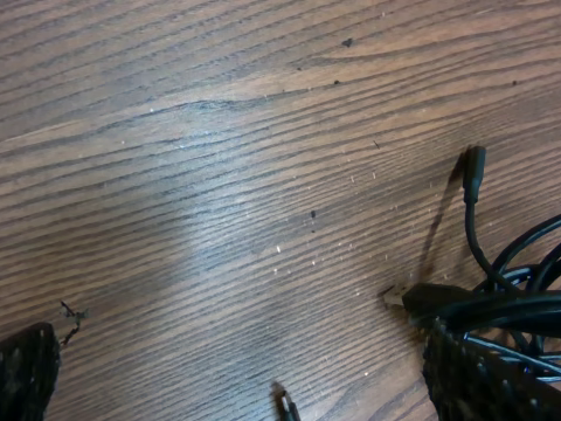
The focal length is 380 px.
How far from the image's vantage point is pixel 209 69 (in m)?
0.177

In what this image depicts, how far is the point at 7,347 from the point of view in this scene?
72 millimetres

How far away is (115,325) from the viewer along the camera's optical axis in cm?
15.9

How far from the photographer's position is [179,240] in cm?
17.0

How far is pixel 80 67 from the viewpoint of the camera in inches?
6.22

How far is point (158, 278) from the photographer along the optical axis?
0.166 m

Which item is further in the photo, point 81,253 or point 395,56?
point 395,56

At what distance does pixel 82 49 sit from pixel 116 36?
16mm

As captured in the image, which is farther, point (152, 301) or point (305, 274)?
point (305, 274)

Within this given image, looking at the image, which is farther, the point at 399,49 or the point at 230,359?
the point at 399,49

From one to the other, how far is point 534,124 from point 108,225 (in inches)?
9.79

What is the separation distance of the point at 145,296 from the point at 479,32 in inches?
9.26

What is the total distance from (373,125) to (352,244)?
64 mm

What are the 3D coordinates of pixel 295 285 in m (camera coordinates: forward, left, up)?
(0.187, -0.007, -0.037)

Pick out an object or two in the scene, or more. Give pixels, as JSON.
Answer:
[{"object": "cables", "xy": [548, 275]}]

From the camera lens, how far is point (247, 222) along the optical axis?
180mm

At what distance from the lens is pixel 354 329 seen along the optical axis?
197 millimetres

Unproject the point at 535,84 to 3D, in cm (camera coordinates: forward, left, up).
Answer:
(24.3, -15.4, 7.6)
